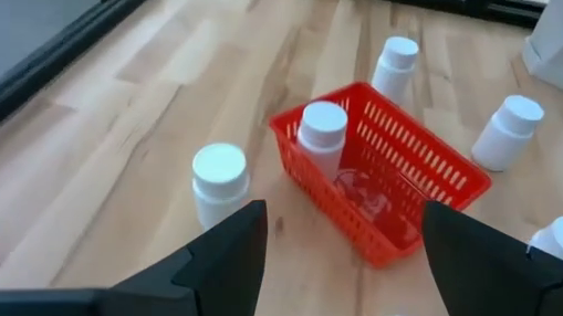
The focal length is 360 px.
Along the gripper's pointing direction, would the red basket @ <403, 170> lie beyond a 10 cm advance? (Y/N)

Y.

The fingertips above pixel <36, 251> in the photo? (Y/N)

Y.

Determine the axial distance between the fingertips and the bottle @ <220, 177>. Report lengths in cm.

11.7 cm.

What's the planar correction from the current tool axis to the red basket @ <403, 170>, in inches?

Right by 2.9 in, down by 3.0 in.

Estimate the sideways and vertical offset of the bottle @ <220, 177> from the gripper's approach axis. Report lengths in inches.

Left by 2.8 in, down by 1.5 in.

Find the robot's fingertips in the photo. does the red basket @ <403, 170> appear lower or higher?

Higher.

